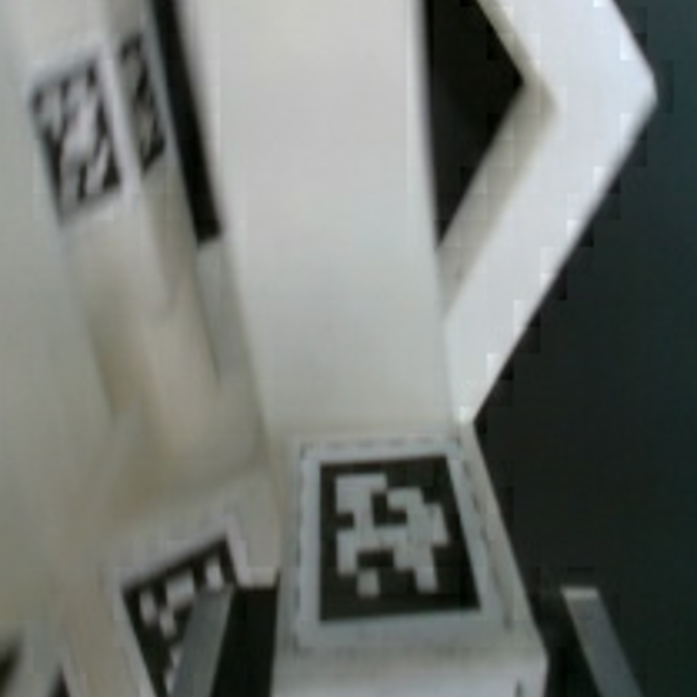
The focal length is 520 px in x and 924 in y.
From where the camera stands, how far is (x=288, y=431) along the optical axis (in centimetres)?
9.3

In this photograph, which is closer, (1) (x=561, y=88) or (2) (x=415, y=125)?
(2) (x=415, y=125)

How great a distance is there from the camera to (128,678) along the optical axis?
0.339ft

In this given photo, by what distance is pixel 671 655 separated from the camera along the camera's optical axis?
228 millimetres

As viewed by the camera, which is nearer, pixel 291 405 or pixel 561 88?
pixel 291 405

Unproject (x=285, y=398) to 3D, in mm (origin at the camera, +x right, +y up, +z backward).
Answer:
(-11, -5, -92)

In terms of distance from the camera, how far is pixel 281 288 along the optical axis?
88 millimetres

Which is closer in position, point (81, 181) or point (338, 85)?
point (338, 85)

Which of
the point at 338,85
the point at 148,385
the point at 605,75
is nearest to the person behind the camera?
the point at 338,85

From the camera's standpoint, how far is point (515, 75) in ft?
0.562

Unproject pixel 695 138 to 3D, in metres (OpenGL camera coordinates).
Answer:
(0.120, 0.041, -0.180)

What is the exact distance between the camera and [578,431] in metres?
0.203

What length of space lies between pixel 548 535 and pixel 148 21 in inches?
7.10

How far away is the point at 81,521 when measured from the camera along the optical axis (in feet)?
0.346

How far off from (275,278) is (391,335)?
0.020 m

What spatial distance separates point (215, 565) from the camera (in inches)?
3.88

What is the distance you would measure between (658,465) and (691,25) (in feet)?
0.307

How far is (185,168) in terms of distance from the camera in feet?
0.584

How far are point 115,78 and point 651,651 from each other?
0.241 m

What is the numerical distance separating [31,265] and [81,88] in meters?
0.051

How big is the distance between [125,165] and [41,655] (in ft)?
0.272

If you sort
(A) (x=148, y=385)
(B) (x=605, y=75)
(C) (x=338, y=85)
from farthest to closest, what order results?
(A) (x=148, y=385) → (B) (x=605, y=75) → (C) (x=338, y=85)

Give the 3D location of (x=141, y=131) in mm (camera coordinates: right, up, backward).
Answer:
(-60, 35, -155)
